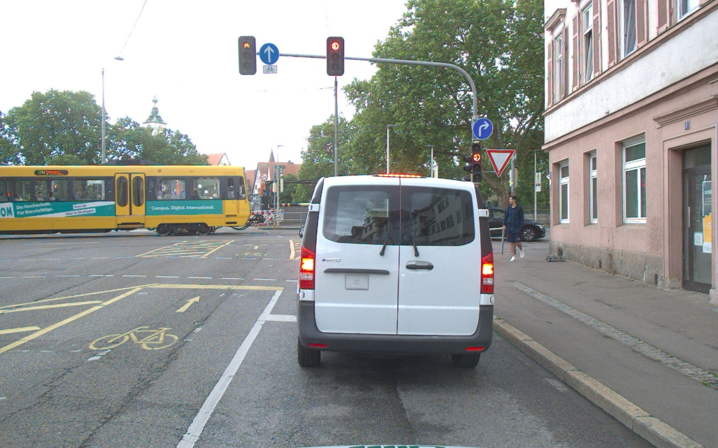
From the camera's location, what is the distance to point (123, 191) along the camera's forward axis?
30.7 meters

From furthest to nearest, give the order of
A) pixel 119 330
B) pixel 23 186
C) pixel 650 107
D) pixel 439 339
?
pixel 23 186
pixel 650 107
pixel 119 330
pixel 439 339

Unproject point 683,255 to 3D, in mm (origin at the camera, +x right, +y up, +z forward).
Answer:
(6053, -556, 11335)

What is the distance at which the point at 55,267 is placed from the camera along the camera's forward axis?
15.4 meters

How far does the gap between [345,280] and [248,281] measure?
7693mm

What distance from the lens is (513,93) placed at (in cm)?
4327

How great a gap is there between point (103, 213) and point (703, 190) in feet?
88.8

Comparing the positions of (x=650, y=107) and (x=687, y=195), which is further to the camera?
(x=650, y=107)

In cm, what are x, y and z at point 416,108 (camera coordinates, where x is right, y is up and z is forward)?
(436, 839, 4618)

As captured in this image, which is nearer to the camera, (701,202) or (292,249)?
(701,202)

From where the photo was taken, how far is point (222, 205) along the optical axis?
31.5 meters

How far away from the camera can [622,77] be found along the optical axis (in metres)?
13.6

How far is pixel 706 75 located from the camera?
9899 millimetres

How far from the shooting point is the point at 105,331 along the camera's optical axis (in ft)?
25.6

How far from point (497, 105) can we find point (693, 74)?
107ft

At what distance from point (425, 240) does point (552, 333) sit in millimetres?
3049

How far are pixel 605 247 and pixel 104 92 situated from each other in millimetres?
40989

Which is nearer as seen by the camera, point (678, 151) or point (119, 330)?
point (119, 330)

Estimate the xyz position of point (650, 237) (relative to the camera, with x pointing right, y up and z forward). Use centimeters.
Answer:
(591, -25, 1232)

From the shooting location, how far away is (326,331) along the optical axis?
17.9 ft

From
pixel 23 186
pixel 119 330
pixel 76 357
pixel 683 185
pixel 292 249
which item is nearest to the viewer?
pixel 76 357

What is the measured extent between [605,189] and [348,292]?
11286 mm

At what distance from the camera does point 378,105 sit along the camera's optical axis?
43915 mm
